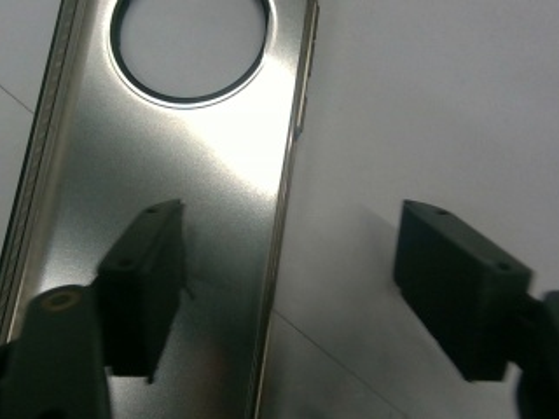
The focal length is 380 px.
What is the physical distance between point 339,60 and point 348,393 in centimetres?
10.1

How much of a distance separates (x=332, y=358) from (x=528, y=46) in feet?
0.38

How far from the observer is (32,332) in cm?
5.3

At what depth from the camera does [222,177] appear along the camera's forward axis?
11.7 cm

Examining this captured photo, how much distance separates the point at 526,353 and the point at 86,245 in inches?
4.40

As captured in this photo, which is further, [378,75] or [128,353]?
[378,75]

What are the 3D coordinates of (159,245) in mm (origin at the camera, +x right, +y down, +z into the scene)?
(-23, 7, 73)

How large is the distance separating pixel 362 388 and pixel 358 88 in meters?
0.09

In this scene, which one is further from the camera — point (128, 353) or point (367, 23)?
point (367, 23)

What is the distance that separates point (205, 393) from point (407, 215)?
74 mm

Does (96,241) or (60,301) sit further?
(96,241)

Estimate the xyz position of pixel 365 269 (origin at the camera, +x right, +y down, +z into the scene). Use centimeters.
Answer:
(2.5, 1.8, 11.3)

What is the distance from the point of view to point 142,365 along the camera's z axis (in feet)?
0.22

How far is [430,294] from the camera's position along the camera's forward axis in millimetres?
80

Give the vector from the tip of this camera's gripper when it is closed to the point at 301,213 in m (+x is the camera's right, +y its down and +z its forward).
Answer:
(0.005, -0.005, 0.003)

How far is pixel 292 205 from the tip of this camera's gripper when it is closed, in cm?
0.9

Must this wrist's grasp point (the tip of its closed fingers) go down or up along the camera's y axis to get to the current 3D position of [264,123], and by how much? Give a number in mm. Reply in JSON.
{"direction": "up", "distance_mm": 34}

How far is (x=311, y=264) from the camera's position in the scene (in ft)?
0.37

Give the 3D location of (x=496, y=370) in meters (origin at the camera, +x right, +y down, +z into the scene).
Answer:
(0.038, 0.028, 0.068)

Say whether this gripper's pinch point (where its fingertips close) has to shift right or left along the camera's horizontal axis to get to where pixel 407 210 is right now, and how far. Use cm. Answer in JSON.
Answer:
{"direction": "right", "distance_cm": 2.7}

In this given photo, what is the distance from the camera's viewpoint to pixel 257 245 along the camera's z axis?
4.48 inches

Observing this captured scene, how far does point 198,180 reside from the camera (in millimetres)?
117

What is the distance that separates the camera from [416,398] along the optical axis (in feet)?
0.35

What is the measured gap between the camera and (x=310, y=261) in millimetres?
113

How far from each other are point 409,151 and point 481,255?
57 millimetres
